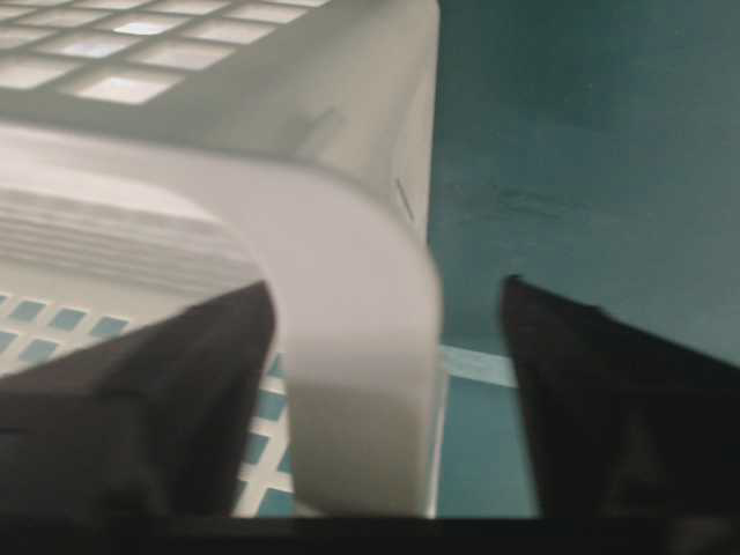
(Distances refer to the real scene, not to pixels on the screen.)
- Q: distance between the point at (633, 200) and the point at (377, 275)? Tell me briefly.
- Close to 0.130 metres.
- Of the two, the point at (176, 231) and the point at (693, 73), which one is farther back? Tell me briefly.
- The point at (176, 231).
- Along the viewing direction, how far away is the point at (633, 200)? Tell me briefly.
- About 0.194 metres from the camera.
- What's the camera's distance to the point at (36, 324)? Tell me briefly.
- Roughly 0.246 metres from the viewpoint.
- Find the distance between the point at (568, 157) and the camera. Tell me briefly.
- Roughly 0.192 metres from the viewpoint.
- What's the z-distance of the point at (377, 275) from the camera? Answer in a sentence.
- Its depth is about 0.085 metres.
- What's the camera's distance to the point at (341, 230)? Tell me briefly.
- 0.080 metres or so.
- What's the straight distance from the point at (36, 324) over to the point at (341, 230)? Answer in a sentence.
- I get 0.197 metres.
